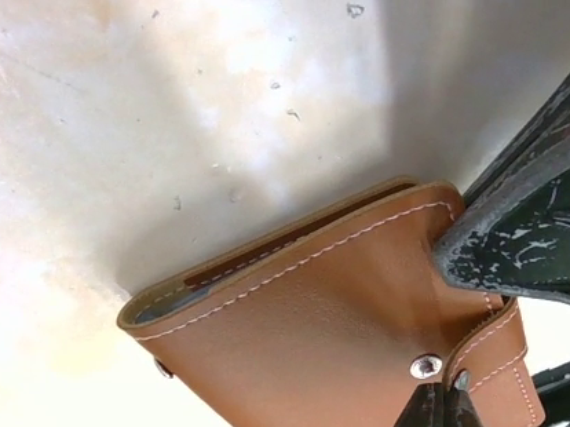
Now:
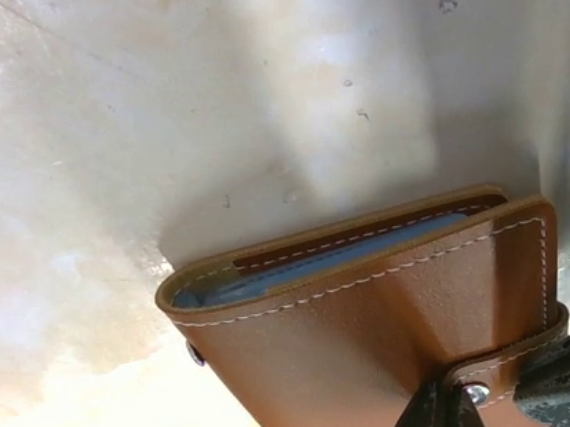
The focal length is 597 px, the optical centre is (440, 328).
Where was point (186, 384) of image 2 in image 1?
[157, 391]
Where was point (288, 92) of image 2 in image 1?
[222, 98]
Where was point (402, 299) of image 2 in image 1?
[347, 281]
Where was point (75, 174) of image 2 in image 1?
[34, 186]
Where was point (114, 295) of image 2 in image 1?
[80, 303]
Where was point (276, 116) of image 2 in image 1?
[213, 120]
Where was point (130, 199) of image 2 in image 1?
[87, 206]
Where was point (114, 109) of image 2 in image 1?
[67, 123]
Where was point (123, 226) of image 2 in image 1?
[83, 233]
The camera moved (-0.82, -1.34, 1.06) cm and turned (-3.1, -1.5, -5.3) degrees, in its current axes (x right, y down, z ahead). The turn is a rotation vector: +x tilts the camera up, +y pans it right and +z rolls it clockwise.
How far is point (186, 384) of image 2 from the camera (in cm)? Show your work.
Match in image 1: (157, 391)
Lens distortion: small
With the camera's turn undone = (157, 391) rotated by (3.1, 1.5, 5.3) degrees = (174, 333)
Shift in y = 333 - 384 = -51 px
Pixels from centre = 333 - 328 = 5 px
Depth = (focal length * move down - pixels from centre * move ahead) / shift = (597 * (-1.34) - 5 * 1.06) / (-51) = (-799.98 - 5.3) / (-51) = -805.28 / (-51) = 15.8 cm
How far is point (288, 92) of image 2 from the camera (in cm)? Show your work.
Match in image 1: (222, 98)
Lens distortion: small
With the camera's turn undone = (222, 98) rotated by (3.1, 1.5, 5.3) degrees = (259, 43)
Shift in y = 43 - 92 = -49 px
Pixels from centre = 43 - 328 = -285 px
Depth = (focal length * move down - pixels from centre * move ahead) / shift = (597 * (-1.34) - (-285) * 1.06) / (-49) = (-799.98 - (-302.1)) / (-49) = -497.88 / (-49) = 10.2 cm
